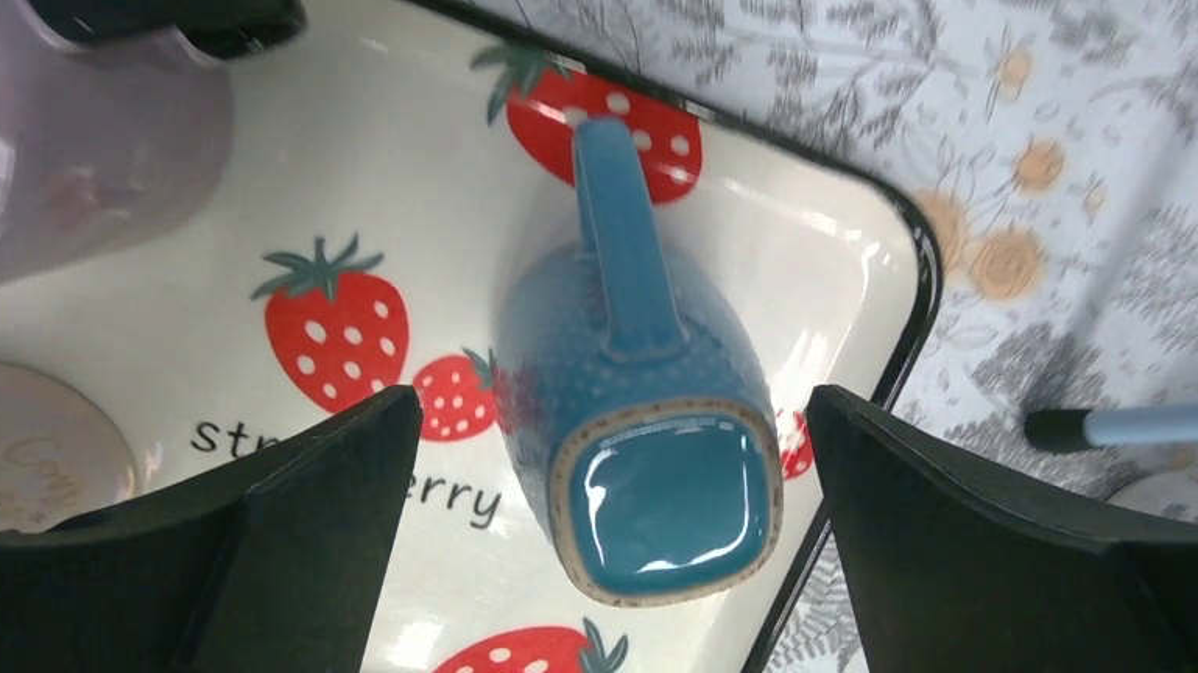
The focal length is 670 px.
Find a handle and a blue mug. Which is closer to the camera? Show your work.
Handle: at (232, 7), depth ≈ 15.3 cm
Blue mug: at (672, 493), depth ≈ 13.0 cm
Compare the depths: 13.0 < 15.3
Answer: blue mug
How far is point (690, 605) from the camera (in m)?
0.275
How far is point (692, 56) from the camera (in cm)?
22.2
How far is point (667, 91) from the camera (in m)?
0.209
